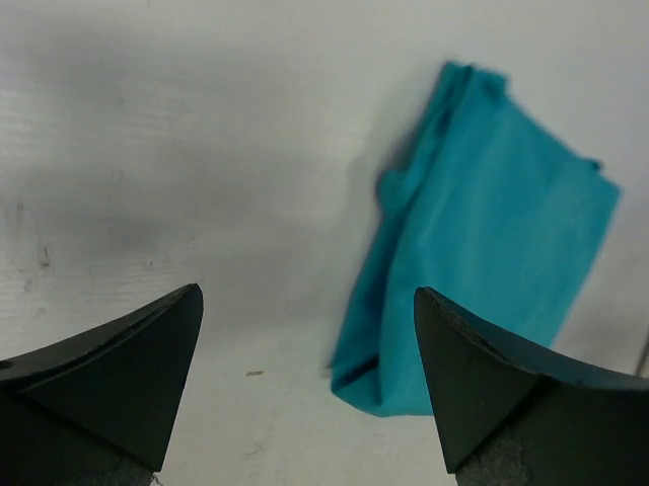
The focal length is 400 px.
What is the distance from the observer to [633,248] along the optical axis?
420mm

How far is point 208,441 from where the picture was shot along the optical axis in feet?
0.749

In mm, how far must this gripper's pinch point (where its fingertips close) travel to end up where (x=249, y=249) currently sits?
65

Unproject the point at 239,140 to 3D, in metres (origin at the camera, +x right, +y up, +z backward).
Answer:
(-0.038, 0.050, -0.183)

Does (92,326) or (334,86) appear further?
(334,86)

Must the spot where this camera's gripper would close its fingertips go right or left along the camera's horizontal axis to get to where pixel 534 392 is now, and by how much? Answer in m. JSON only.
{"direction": "right", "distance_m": 0.040}

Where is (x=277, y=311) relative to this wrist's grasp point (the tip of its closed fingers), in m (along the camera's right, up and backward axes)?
(-0.020, -0.019, -0.074)

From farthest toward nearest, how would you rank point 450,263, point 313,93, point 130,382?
1. point 450,263
2. point 313,93
3. point 130,382

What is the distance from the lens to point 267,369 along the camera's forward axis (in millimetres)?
233

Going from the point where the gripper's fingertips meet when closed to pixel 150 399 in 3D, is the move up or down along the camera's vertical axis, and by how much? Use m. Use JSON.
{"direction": "down", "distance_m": 0.024}

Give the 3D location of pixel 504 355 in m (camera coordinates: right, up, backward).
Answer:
(0.038, -0.022, -0.082)

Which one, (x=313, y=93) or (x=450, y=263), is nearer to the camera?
(x=313, y=93)

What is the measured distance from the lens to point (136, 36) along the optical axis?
0.498 ft

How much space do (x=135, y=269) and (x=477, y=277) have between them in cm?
20.0

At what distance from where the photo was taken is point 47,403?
0.066 metres

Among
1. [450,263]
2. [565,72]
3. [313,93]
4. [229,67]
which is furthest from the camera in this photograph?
[565,72]

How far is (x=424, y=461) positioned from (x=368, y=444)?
0.265ft

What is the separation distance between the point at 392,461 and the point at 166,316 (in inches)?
11.00

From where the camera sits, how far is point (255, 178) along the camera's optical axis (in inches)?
7.59

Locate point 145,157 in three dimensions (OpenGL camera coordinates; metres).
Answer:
(-0.074, 0.038, -0.167)

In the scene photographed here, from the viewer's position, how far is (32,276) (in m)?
0.160

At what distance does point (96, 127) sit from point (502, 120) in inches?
7.95

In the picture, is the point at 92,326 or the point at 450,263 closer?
the point at 92,326

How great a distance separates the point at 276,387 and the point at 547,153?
0.745 feet

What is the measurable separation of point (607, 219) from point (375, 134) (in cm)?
22.5

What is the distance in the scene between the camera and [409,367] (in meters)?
0.239

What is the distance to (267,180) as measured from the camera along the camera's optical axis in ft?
0.645
